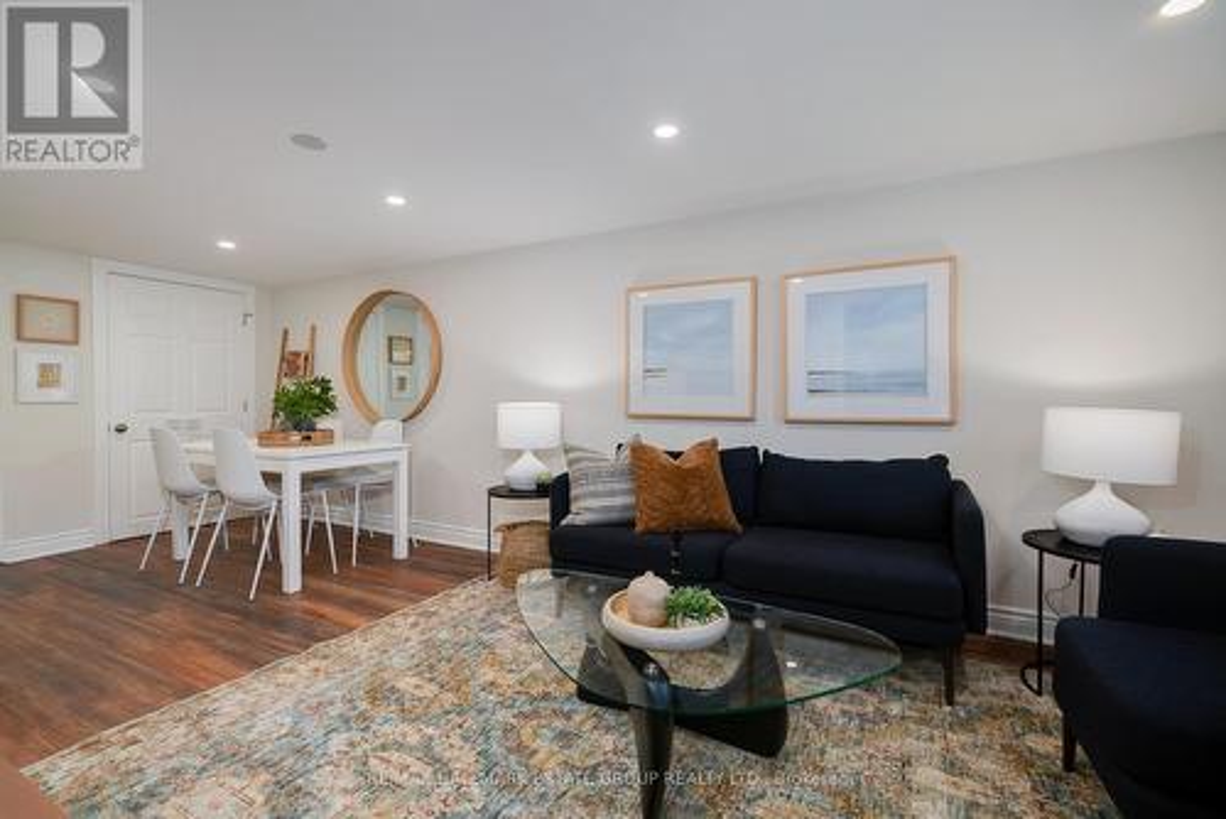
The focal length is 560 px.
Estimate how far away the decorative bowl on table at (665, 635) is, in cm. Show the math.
Edge pixels: (600, 616), (726, 634)
Actual span ≈ 35.5 cm
Span in the image = √((726 - 600)² + (634 - 616)²) = 127 px
Distance = focal length · actual span / span in the image = 560 · 35.5 / 127 = 156.5 cm
